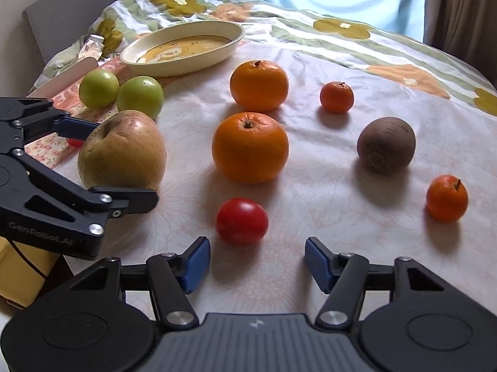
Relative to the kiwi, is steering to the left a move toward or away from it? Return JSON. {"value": "away from"}
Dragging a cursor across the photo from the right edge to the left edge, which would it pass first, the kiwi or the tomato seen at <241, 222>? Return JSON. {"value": "the kiwi"}
